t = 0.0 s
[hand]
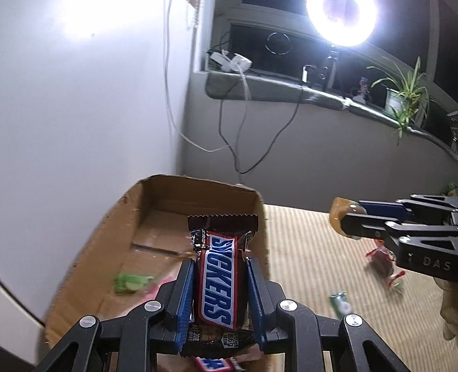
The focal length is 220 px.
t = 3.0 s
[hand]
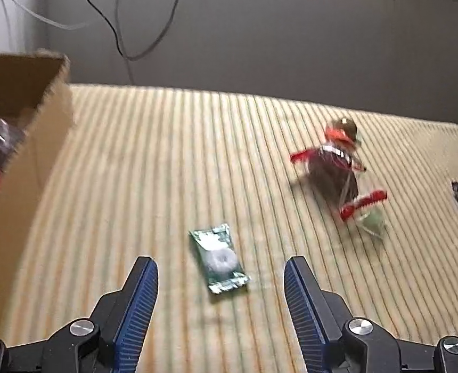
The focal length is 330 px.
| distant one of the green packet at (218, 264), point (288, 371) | green packet at (218, 264) |
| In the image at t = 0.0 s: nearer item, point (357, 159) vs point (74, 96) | point (74, 96) |
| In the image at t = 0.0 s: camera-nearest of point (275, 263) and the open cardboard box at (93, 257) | open cardboard box at (93, 257) |
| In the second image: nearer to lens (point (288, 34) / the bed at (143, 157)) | bed at (143, 157) |
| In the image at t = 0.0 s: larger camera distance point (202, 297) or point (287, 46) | point (287, 46) |
